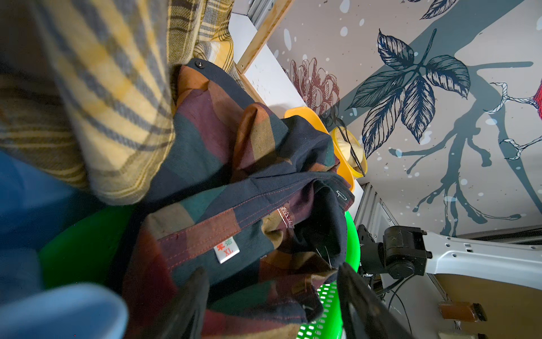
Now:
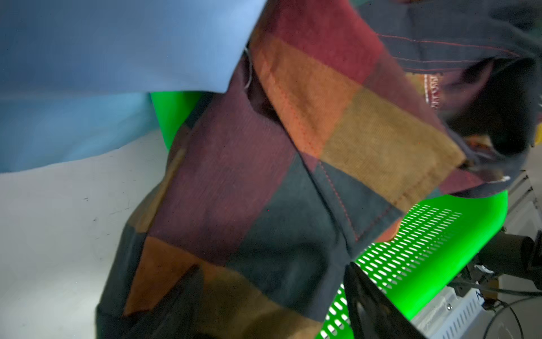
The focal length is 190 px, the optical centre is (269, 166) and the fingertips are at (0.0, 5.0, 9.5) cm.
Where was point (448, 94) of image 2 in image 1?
[295, 213]
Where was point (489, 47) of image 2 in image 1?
[307, 179]
